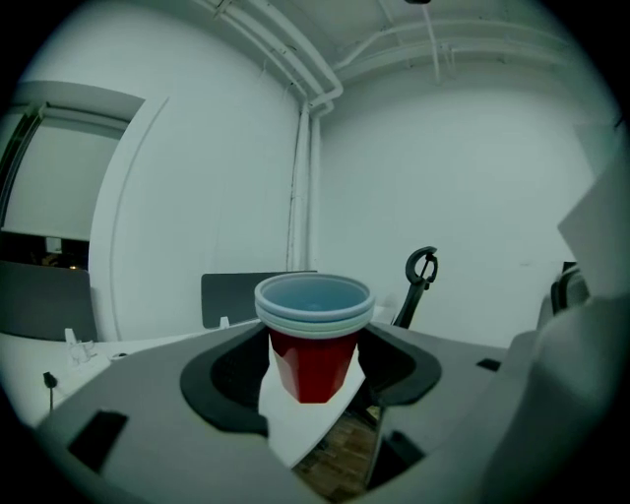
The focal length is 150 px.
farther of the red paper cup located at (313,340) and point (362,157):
point (362,157)
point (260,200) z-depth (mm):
888
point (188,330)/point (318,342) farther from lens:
point (188,330)
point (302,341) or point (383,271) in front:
point (302,341)
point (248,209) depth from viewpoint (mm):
822
